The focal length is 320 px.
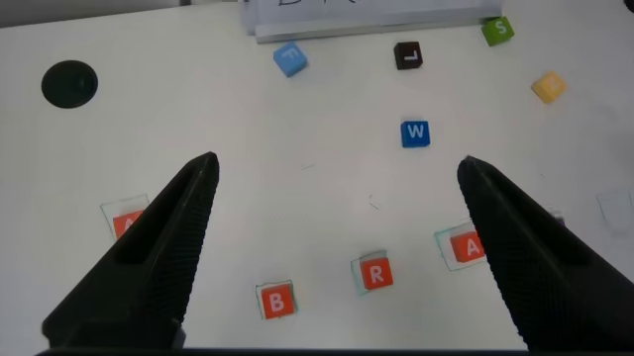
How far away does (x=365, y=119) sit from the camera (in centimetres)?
39.4

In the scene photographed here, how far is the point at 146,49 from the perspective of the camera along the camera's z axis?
37.6 cm

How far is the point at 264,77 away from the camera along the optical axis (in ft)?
1.272

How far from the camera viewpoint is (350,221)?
0.371 m

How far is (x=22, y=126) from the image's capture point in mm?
346

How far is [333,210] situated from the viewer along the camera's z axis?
37.0 centimetres

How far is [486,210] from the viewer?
0.099 metres

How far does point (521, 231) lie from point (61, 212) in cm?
40.8

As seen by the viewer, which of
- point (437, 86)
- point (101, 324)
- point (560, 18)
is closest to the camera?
point (101, 324)

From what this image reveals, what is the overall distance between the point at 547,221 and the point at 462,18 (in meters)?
0.425

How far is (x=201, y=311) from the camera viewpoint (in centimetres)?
33.5

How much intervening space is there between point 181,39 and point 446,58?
1.109 ft

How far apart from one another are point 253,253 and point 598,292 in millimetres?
316

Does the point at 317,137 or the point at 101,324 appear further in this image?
the point at 317,137

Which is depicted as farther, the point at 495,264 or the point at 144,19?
the point at 144,19

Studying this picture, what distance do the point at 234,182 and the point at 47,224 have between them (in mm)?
198

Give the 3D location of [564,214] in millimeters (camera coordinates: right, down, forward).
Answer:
(324, 47, 405)

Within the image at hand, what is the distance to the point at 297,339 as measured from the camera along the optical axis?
342mm

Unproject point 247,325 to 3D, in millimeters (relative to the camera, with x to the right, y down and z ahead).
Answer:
(-68, 158, 338)

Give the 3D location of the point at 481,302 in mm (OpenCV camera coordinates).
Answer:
(201, 147, 373)

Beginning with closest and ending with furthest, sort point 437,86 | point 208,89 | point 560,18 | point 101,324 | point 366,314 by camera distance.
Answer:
point 101,324 → point 366,314 → point 208,89 → point 437,86 → point 560,18

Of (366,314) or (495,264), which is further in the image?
(366,314)
